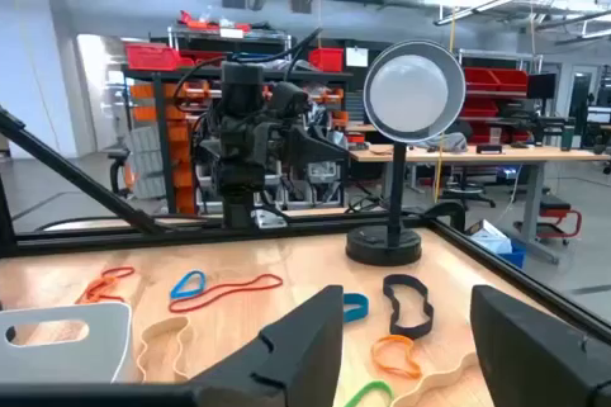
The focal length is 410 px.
Prompt: What about the desk lamp at pixel (x=416, y=77), within 90 centimetres of the jaw tips? Return a boolean.
Response: True

